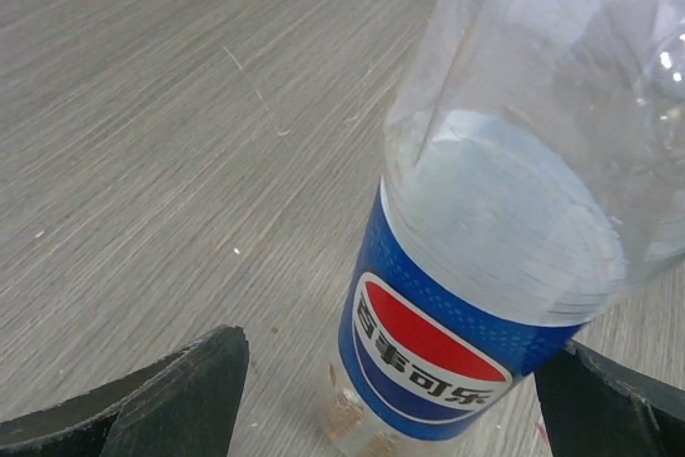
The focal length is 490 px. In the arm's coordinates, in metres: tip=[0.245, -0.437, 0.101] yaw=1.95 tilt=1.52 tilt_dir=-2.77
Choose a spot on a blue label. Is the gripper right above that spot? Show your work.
Blue label: at (430, 359)
Where the gripper would land: (390, 342)
Offset right in the picture ~ 0.006 m
Offset up in the picture ~ -0.018 m
Picture right, in the arm's axes = (cos(yaw), sin(yaw)) = (cos(1.95), sin(1.95)) = (-0.370, 0.929)
Picture up, in the arm's axes = (-sin(yaw), cos(yaw)) = (-0.929, -0.370)
Move = offset right * picture right + offset up * picture up = 0.006 * (-0.370, 0.929) + (-0.018) * (-0.929, -0.370) = (0.015, 0.012) m
Target = tip + move = (0.245, -0.437) + (0.015, 0.012) = (0.260, -0.425) m
Length of the move = sqrt(0.015**2 + 0.012**2) = 0.019 m
Lined up (within 0.02 m)? 0.019 < 0.02, so yes
